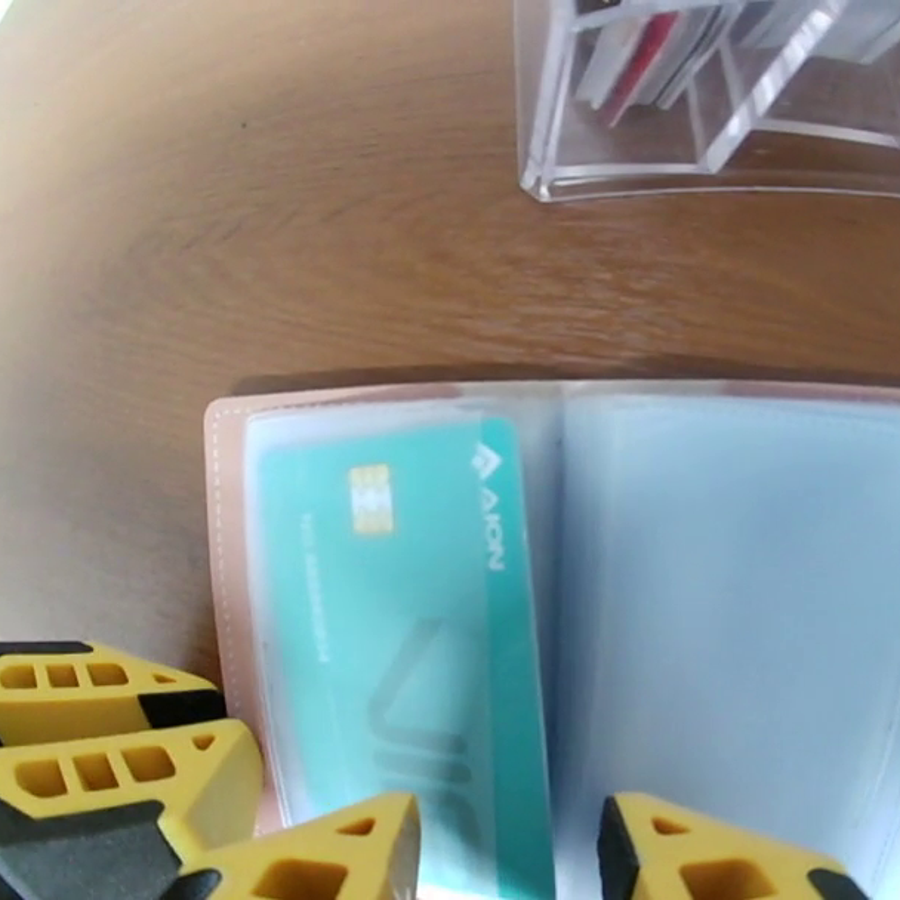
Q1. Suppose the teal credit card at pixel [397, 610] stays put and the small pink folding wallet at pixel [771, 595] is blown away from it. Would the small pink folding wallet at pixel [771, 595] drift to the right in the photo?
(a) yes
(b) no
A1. a

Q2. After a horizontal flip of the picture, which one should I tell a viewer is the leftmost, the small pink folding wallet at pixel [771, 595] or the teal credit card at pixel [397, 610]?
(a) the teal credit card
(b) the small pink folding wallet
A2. b

